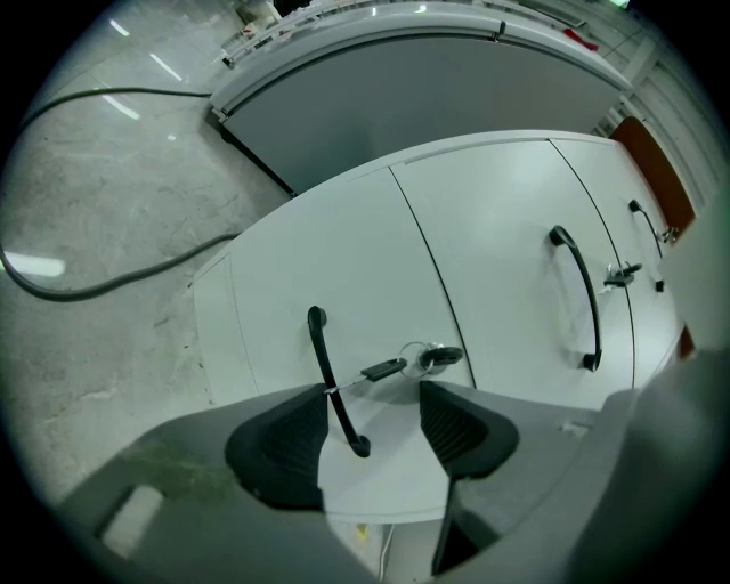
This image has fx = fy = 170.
The bottom drawer at (295, 264) — depth? No need to be exact. Answer: Approx. 13 cm.
How much farther into the scene does point (273, 229) lie than point (338, 334)? No need to be exact. Answer: Approx. 2 cm.
Please determine how far apart the bottom drawer at (295, 264) and point (273, 229) are. No need to be exact. Answer: Approx. 5 cm.
Estimate depth: point (471, 371). No need to be exact. Answer: Approx. 9 cm.
What's the depth of point (423, 185) in this frame? No need to be exact. Answer: Approx. 11 cm.
What's the distance from my viewpoint to point (424, 212)? No need to be exact. Answer: Approx. 11 cm.
is point (361, 277) closer than 8.2 cm to the camera
Reply YES or NO. Answer: NO.
dist point (471, 371) to point (424, 212)? No need to be exact. Answer: Approx. 11 cm.
